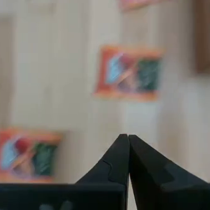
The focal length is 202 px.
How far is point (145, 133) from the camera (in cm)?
25.2
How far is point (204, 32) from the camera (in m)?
0.219
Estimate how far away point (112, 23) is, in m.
0.264
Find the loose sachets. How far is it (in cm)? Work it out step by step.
Position in the image: (129, 72)
Edge pixels: (98, 68), (157, 76)
Apparent span = sqrt((157 - 98)^2 + (76 - 68)^2) = 60 px
Actual span: about 7.6 cm
Distance from the camera = focal length * actual span / apparent span = 202 * 7.6 / 60 = 25.6 cm
